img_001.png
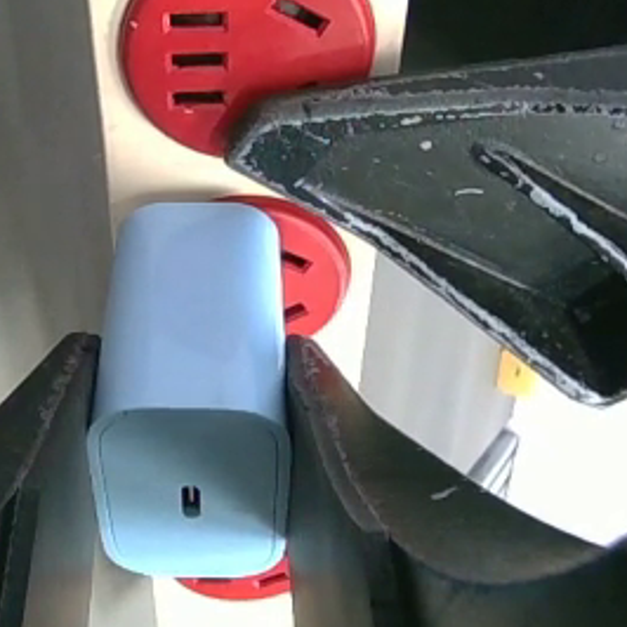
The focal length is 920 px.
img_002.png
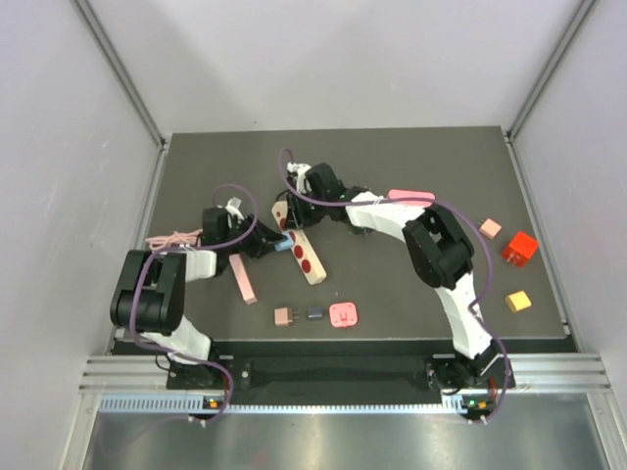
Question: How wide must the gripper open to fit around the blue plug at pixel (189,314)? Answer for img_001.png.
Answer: 2.5 cm.

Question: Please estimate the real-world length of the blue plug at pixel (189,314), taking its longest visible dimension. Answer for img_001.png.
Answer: 5.6 cm.

